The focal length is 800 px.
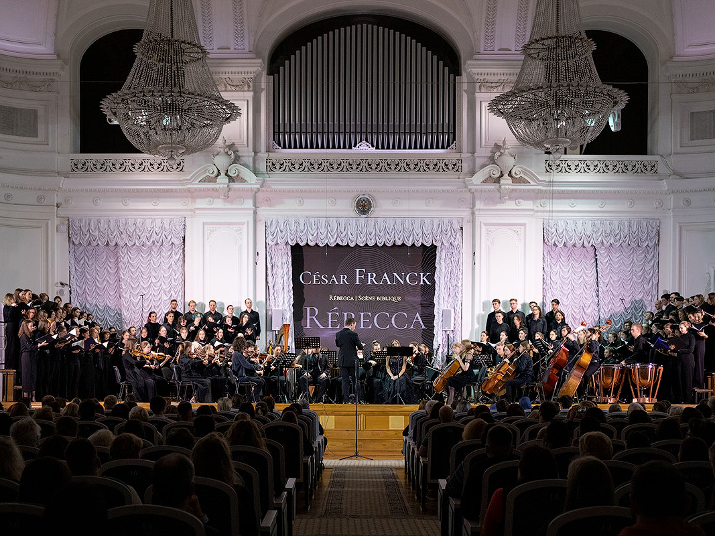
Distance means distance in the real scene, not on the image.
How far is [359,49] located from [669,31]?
662 cm

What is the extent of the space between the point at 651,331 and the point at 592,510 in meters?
12.1

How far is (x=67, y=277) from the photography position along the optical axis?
16.9m

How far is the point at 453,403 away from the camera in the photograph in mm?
10993

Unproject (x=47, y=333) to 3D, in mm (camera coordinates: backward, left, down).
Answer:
(-13784, 5306, 1129)

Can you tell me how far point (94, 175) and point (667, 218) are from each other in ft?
39.5

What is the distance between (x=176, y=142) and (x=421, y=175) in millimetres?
6197

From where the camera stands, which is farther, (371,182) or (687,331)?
(371,182)

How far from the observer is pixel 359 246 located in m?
17.0

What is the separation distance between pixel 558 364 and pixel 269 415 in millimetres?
6610

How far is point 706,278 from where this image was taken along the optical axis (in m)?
16.5

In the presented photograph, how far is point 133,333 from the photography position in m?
14.0

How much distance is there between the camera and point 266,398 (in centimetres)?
898

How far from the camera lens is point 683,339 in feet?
44.7

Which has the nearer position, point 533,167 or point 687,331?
point 687,331

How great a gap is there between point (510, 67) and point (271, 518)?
45.6 ft

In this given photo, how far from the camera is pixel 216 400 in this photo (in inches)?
556

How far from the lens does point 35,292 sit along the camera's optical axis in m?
16.7

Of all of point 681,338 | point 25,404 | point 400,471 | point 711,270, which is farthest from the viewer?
point 711,270

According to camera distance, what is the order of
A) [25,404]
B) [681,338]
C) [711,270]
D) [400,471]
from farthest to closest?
[711,270]
[681,338]
[400,471]
[25,404]

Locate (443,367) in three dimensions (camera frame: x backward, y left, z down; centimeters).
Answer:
(-1565, -168, 194)

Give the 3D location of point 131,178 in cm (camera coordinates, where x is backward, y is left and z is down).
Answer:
(-1679, 472, -187)

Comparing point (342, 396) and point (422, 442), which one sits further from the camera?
point (342, 396)
